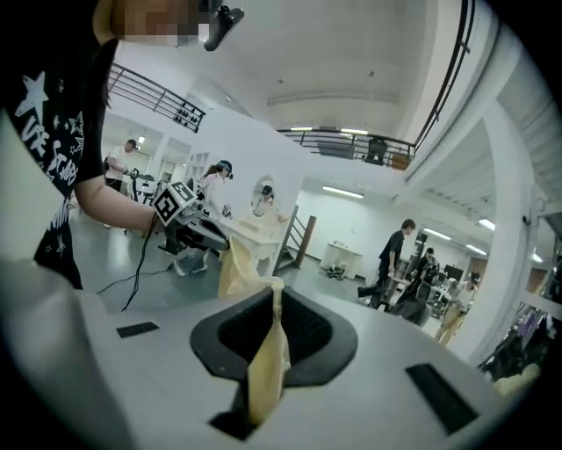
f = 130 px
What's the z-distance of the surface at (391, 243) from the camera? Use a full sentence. Along the camera's viewing axis, the surface at (391, 243) is 1888 millimeters out.
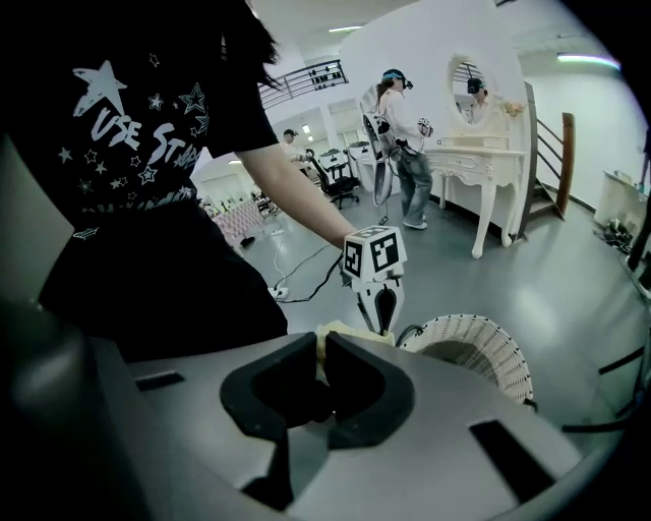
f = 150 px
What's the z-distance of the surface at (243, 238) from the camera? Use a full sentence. Along the camera's viewing axis, the surface at (243, 238) is 2861 millimeters out.
